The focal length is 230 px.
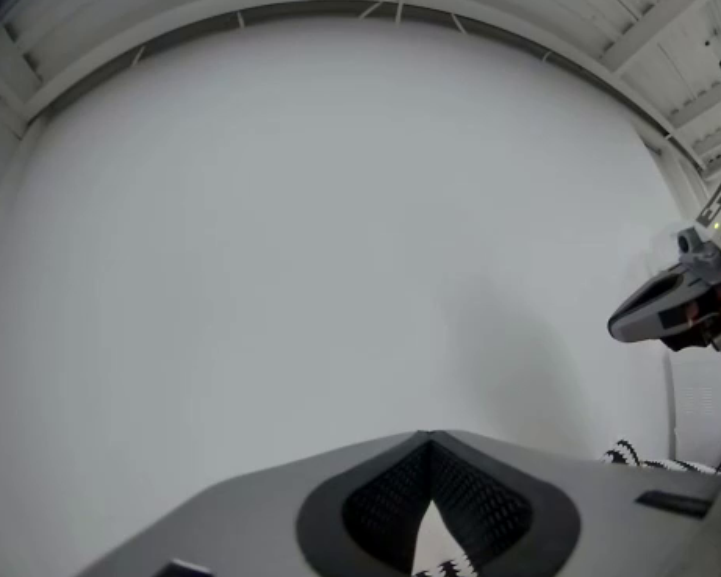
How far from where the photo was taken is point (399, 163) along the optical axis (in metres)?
0.557

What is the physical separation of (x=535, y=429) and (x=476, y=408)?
0.182m

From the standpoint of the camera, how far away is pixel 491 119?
2.130 feet

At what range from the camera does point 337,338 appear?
0.442 m

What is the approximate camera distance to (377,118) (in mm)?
600

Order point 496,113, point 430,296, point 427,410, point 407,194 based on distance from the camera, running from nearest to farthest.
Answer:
point 427,410 < point 430,296 < point 407,194 < point 496,113

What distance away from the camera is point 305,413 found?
0.402 meters

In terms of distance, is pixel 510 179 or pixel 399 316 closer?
pixel 399 316

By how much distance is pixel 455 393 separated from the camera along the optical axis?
419mm

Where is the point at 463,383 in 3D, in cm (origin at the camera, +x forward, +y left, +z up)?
(42.5, -20.7, -19.6)

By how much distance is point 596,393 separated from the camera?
411 millimetres

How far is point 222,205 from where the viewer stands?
507 millimetres

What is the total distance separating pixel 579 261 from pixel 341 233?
2.231 feet

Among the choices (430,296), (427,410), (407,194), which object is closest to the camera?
(427,410)

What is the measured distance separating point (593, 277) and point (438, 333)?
566 mm

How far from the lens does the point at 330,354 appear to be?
434 mm

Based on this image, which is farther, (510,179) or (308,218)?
(510,179)

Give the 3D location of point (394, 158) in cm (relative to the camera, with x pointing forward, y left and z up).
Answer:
(56.1, -7.5, 32.8)

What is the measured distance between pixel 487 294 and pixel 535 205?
353 millimetres

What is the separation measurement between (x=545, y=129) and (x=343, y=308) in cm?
104.4

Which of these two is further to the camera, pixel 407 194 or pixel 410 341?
pixel 407 194

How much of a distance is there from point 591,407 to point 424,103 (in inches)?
40.98

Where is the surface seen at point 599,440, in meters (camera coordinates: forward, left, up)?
(0.368, -0.664, -0.428)
